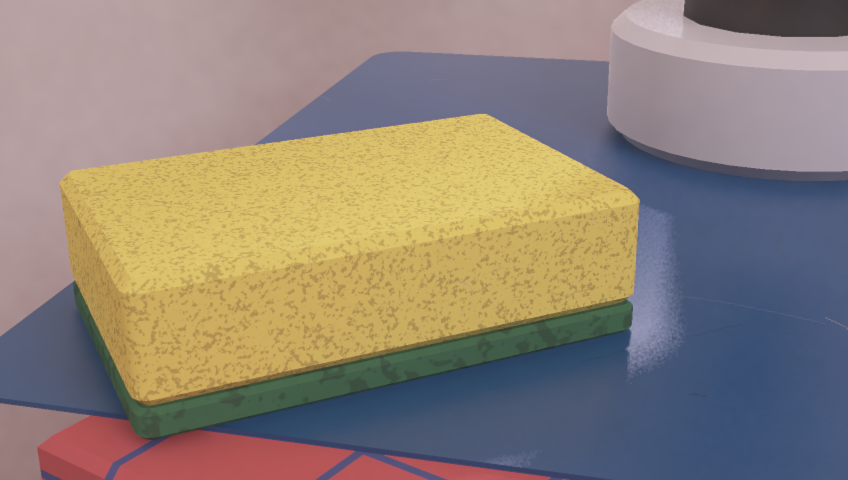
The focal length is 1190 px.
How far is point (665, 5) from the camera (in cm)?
36.4
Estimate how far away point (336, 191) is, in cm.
22.6
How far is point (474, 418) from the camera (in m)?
0.204
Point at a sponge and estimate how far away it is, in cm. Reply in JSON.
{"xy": [340, 265], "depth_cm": 20.1}
